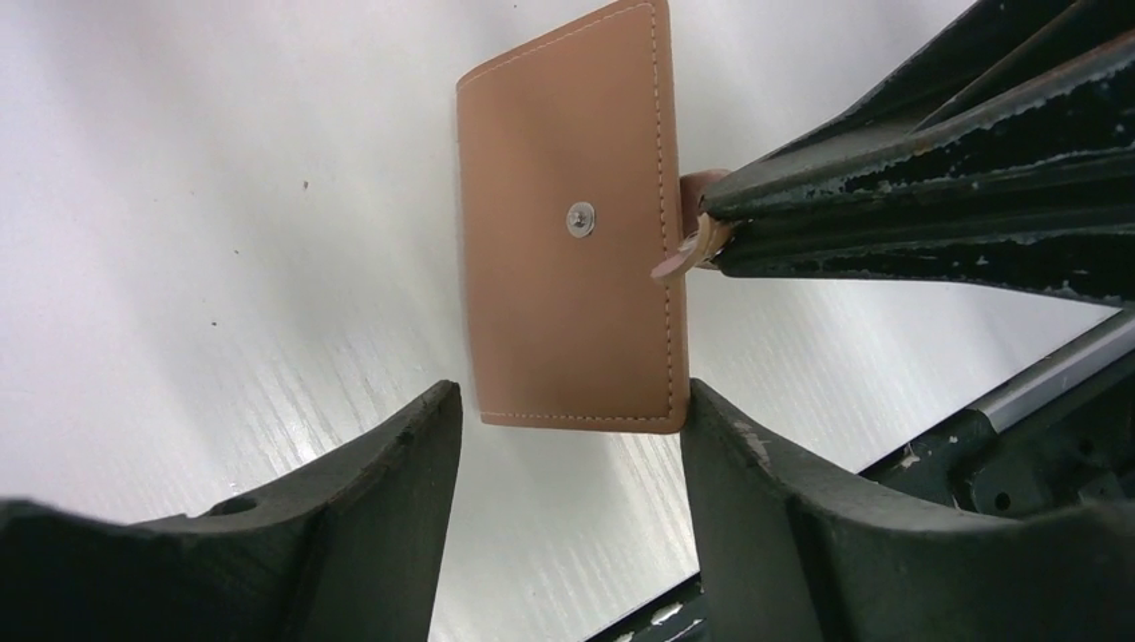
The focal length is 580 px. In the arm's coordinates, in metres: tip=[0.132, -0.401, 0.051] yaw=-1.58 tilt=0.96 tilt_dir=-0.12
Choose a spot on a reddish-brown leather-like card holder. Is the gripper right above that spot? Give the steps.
Reddish-brown leather-like card holder: pixel (565, 103)
Going straight down, the gripper lands at: (569, 395)
Gap right in the image ≈ -0.002 m
Gap up in the image ≈ 0.075 m
Image right, in the arm's axes = (cos(yaw), sin(yaw)) = (cos(-1.58), sin(-1.58)) = (-0.009, -1.000)
Image up, in the arm's axes = (-sin(yaw), cos(yaw)) = (1.000, -0.009)
Move = gap right × image right + gap up × image up = -0.002 × (-0.009, -1.000) + 0.075 × (1.000, -0.009) = (0.075, 0.001) m
New position = tip + move = (0.132, -0.401) + (0.075, 0.001) = (0.207, -0.400) m
Distance to move = √(0.075² + 0.001²) = 0.075 m
Lined up (within 0.02 m)? 0.075 ≥ 0.02, so no
